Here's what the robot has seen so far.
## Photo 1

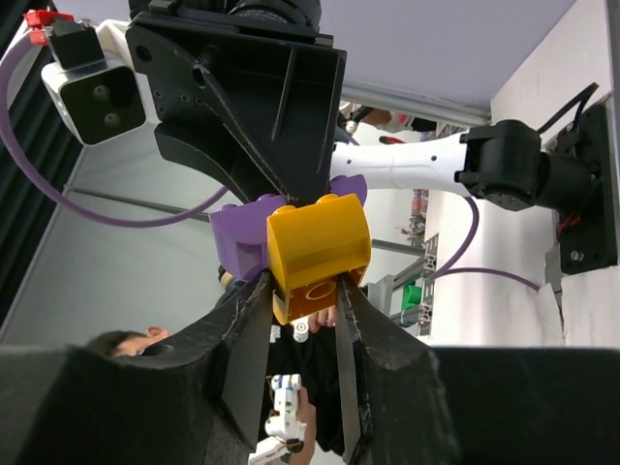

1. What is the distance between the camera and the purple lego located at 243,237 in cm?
That's 13.8 cm.
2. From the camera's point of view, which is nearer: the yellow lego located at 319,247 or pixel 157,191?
The nearer one is the yellow lego located at 319,247.
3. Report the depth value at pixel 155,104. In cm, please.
Pixel 155,104 sits about 21.2 cm away.
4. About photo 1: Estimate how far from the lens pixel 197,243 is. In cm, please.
Roughly 255.7 cm from the viewpoint.
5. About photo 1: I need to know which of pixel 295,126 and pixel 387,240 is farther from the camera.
I'd go with pixel 387,240.
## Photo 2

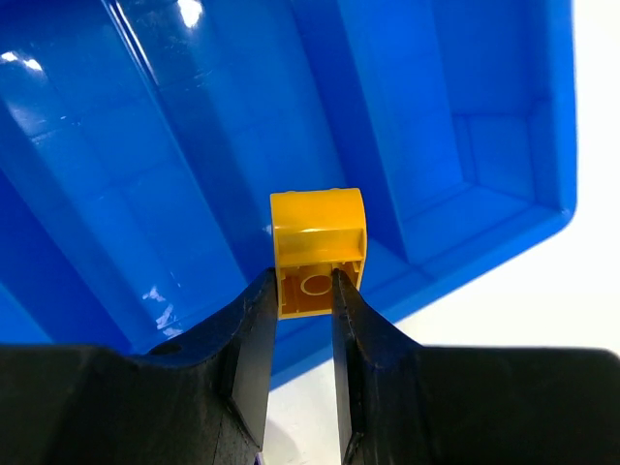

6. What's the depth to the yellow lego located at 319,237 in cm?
The yellow lego located at 319,237 sits about 12.8 cm away.
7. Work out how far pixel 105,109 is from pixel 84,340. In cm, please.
Estimated: 11.3 cm.
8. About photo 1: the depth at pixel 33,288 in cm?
The depth is 237.8 cm.
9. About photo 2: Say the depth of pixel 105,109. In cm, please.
I'd estimate 18.5 cm.
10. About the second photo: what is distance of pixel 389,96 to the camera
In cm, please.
Around 23.1 cm.
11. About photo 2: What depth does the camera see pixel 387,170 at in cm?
18.6 cm.
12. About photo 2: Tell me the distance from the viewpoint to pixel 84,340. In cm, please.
Close to 18.4 cm.
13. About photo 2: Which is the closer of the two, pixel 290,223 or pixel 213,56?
Pixel 290,223, by the look of it.
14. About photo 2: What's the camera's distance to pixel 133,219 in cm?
Its depth is about 20.6 cm.
